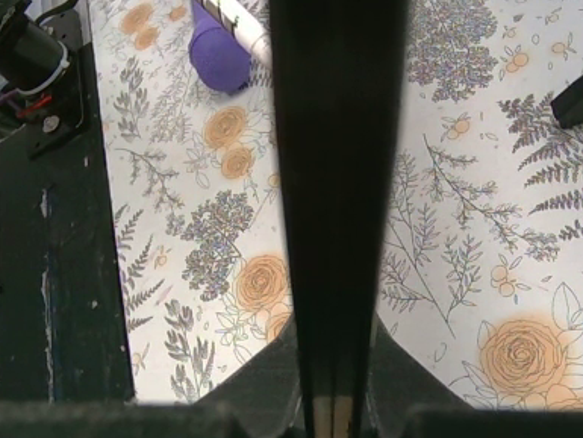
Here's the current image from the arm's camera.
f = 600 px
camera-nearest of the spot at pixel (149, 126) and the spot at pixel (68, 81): The spot at pixel (149, 126)
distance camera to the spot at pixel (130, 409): 0.035 m
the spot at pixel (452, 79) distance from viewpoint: 0.395 m
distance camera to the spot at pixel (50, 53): 0.597 m
